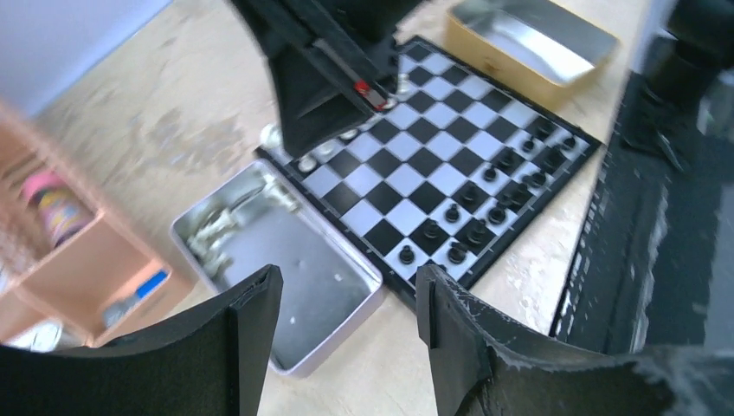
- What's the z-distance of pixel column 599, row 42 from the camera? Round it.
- 46 cm
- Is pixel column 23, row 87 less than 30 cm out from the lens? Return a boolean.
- False
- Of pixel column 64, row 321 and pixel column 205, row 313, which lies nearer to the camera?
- Pixel column 205, row 313
